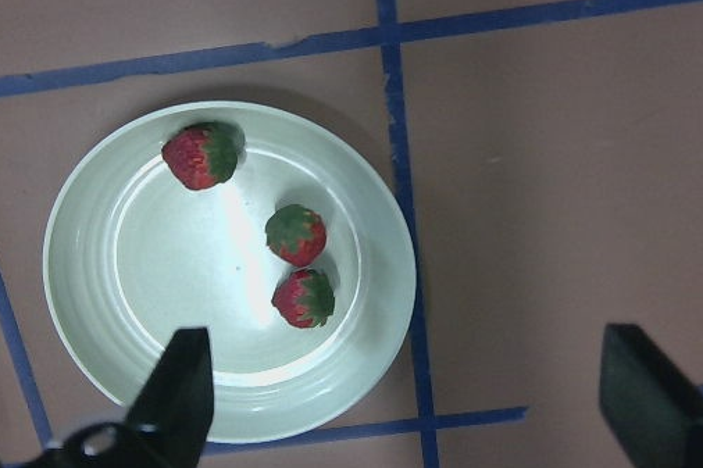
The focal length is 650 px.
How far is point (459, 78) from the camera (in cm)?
33.4
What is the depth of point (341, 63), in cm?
33.1
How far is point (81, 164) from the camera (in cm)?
32.8
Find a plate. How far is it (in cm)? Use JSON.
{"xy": [153, 268], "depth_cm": 36.1}
